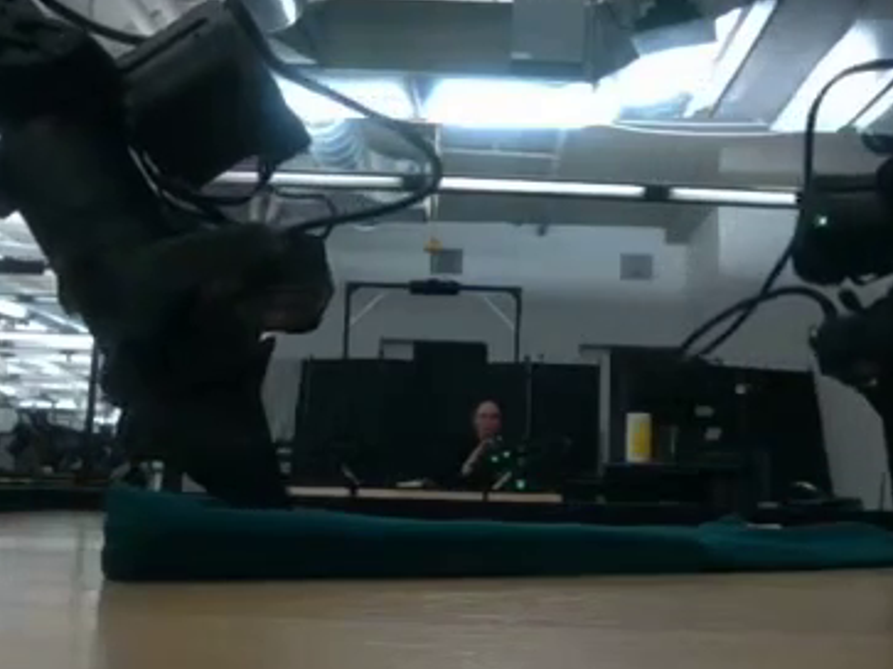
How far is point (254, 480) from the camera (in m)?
0.347
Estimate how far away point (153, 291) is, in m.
0.273
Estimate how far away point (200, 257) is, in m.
0.285
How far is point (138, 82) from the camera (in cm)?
34.9
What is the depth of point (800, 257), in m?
0.561
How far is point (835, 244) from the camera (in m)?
0.541
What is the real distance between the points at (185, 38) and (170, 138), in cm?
4.7
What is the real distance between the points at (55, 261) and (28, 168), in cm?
4.1
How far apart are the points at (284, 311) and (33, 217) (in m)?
0.113
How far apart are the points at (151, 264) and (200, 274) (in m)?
0.016
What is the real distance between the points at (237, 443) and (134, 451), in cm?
8.6
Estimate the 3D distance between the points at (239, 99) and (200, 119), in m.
0.019
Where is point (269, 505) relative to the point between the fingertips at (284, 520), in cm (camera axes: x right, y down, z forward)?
-0.5, -0.7, -0.6
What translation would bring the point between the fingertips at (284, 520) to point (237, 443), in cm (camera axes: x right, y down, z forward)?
-1.7, -3.4, -1.0
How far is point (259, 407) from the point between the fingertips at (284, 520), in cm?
5.1
